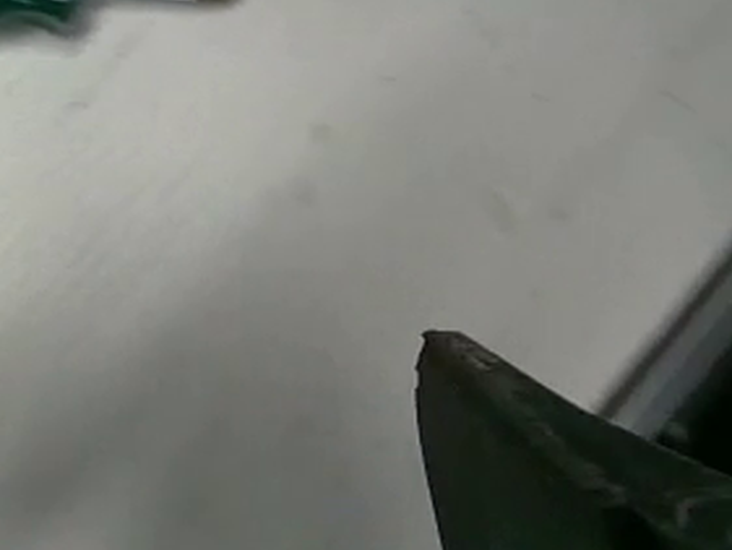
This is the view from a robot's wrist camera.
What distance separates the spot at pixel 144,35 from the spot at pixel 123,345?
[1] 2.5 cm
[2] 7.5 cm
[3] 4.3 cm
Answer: 2
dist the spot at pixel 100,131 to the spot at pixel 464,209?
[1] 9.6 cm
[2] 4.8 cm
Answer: 1
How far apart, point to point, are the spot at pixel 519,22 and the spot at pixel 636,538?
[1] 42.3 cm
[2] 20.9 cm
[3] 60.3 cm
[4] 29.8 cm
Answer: 2
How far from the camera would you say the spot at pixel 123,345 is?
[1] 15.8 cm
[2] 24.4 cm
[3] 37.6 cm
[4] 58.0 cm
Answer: 2
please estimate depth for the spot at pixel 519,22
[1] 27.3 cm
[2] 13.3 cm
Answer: 1
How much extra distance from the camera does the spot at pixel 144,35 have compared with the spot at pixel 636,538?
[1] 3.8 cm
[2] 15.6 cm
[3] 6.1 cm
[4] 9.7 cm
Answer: 2
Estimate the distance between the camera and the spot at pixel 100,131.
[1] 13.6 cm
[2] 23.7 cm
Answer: 2
